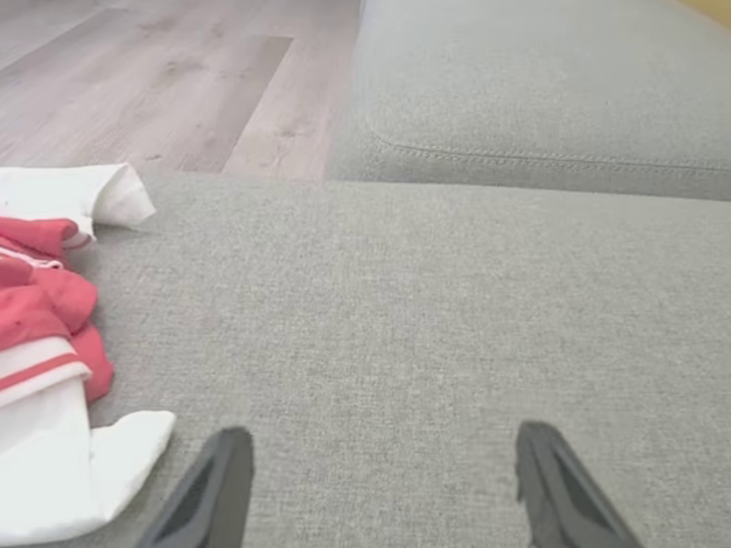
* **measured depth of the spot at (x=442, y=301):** 29 cm
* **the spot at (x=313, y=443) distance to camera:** 22 cm
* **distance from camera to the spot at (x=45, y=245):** 29 cm
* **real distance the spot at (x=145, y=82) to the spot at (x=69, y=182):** 164 cm
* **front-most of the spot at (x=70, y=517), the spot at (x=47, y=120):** the spot at (x=70, y=517)
